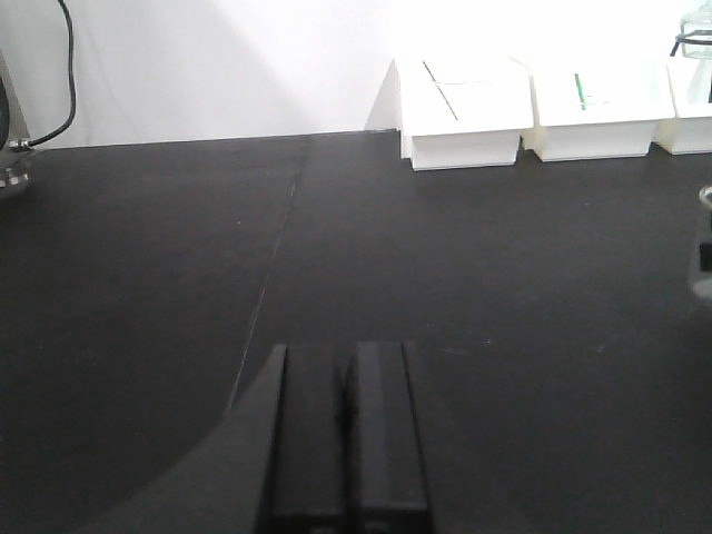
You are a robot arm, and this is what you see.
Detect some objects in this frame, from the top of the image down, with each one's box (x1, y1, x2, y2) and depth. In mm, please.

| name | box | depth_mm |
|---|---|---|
| white storage bin | [655, 57, 712, 155] | 663 |
| white storage bin | [523, 60, 674, 161] | 656 |

